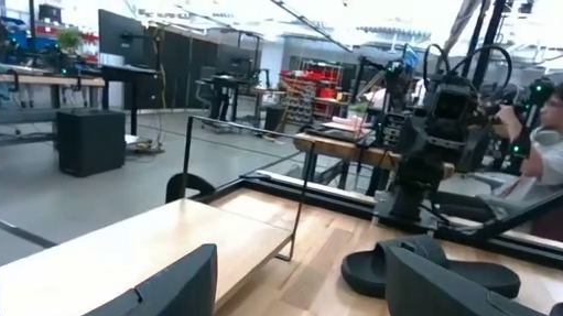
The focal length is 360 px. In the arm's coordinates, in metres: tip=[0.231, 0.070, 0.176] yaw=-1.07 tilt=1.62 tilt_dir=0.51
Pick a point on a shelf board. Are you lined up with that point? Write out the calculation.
Shelf board: pixel (140, 264)
Going straight down, the gripper lands: below the image
Offset right in the image ≈ -0.145 m
Offset up in the image ≈ 0.263 m
Image right, in the arm's axes = (cos(yaw), sin(yaw)) = (cos(-1.07), sin(-1.07)) = (0.480, -0.877)
Image up, in the arm's axes = (-sin(yaw), cos(yaw)) = (0.877, 0.480)
Move = offset right × image right + offset up × image up = -0.145 × (0.480, -0.877) + 0.263 × (0.877, 0.480) = (0.161, 0.253) m
Target = tip + move = (0.231, 0.070) + (0.161, 0.253) = (0.392, 0.323) m
Distance to move = √(0.161² + 0.253²) = 0.300 m
Lined up (within 0.02 m)? 0.300 ≥ 0.02, so no
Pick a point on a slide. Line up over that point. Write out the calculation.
Slide: pixel (367, 275)
Going straight down, the gripper lands: below the image
Offset right in the image ≈ 0.139 m
Offset up in the image ≈ 0.340 m
Image right, in the arm's axes = (cos(yaw), sin(yaw)) = (cos(-1.07), sin(-1.07)) = (0.480, -0.877)
Image up, in the arm's axes = (-sin(yaw), cos(yaw)) = (0.877, 0.480)
Move = offset right × image right + offset up × image up = 0.139 × (0.480, -0.877) + 0.340 × (0.877, 0.480) = (0.365, 0.041) m
Target = tip + move = (0.231, 0.070) + (0.365, 0.041) = (0.596, 0.111) m
Distance to move = √(0.365² + 0.041²) = 0.367 m
Already lined up (within 0.02 m)? 0.367 ≥ 0.02, so no
